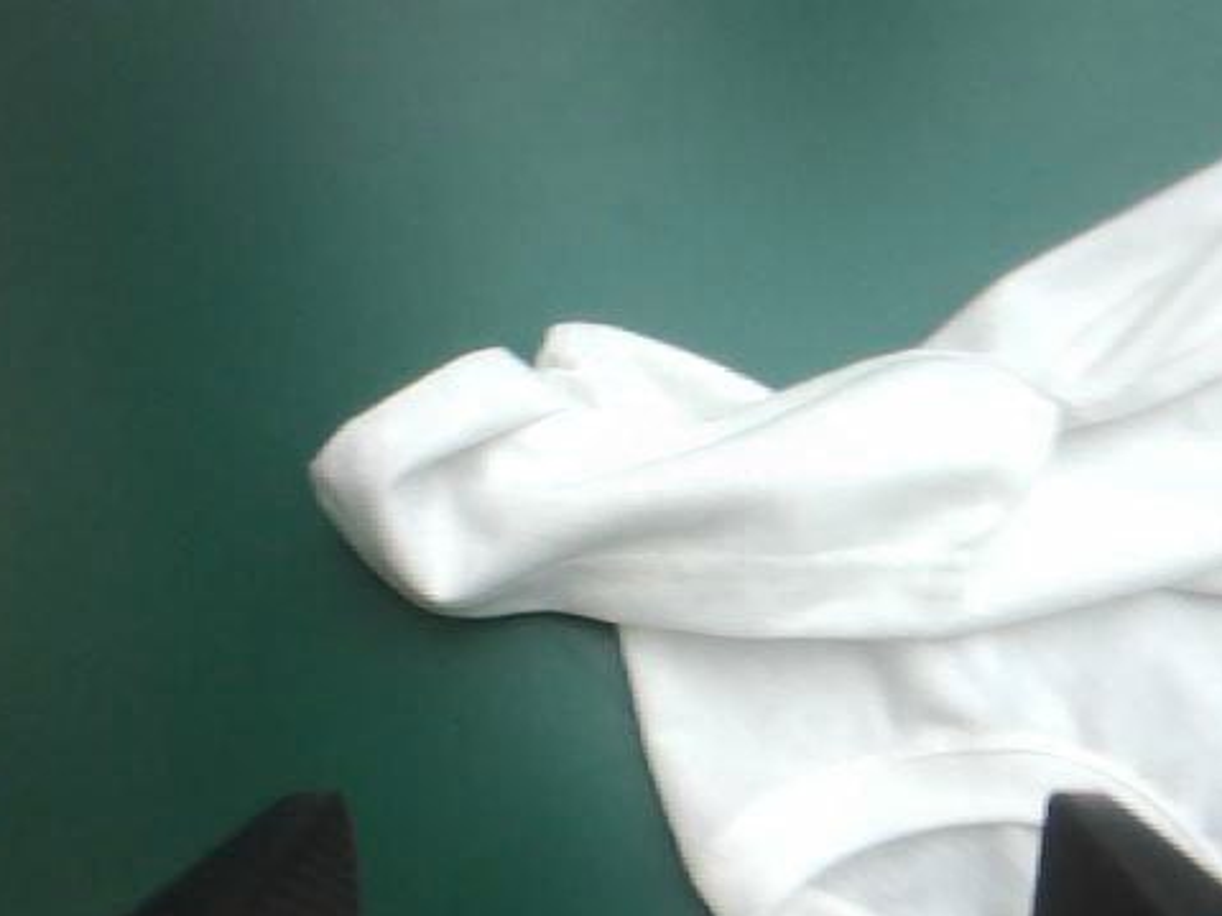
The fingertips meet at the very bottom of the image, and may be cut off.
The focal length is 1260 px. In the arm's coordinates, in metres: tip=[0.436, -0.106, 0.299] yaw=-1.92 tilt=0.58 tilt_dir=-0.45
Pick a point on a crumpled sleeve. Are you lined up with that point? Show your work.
Crumpled sleeve: at (654, 488)
Where the gripper would land: (654, 848)
Error right in the image ≈ 0.002 m
Error up in the image ≈ 0.089 m
Image right, in the arm's axes = (cos(yaw), sin(yaw)) = (cos(-1.92), sin(-1.92)) = (-0.342, -0.940)
Image up, in the arm's axes = (-sin(yaw), cos(yaw)) = (0.940, -0.342)
Move = error right * image right + error up * image up = 0.002 * (-0.342, -0.940) + 0.089 * (0.940, -0.342) = (0.083, -0.032) m
Goal = tip + move = (0.436, -0.106) + (0.083, -0.032) = (0.519, -0.138) m
Length of the move = sqrt(0.083^2 + (-0.032)^2) = 0.089 m
Lined up (within 0.02 m)? 0.089 >= 0.02, so no
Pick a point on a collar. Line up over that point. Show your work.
Collar: at (909, 817)
Where the gripper would land: (654, 848)
Error right in the image ≈ 0.067 m
Error up in the image ≈ 0.006 m
Image right, in the arm's axes = (cos(yaw), sin(yaw)) = (cos(-1.92), sin(-1.92)) = (-0.342, -0.940)
Image up, in the arm's axes = (-sin(yaw), cos(yaw)) = (0.940, -0.342)
Move = error right * image right + error up * image up = 0.067 * (-0.342, -0.940) + 0.006 * (0.940, -0.342) = (-0.017, -0.065) m
Goal = tip + move = (0.436, -0.106) + (-0.017, -0.065) = (0.419, -0.171) m
Length of the move = sqrt((-0.017)^2 + (-0.065)^2) = 0.067 m
Lined up already (within 0.02 m)? 0.067 >= 0.02, so no
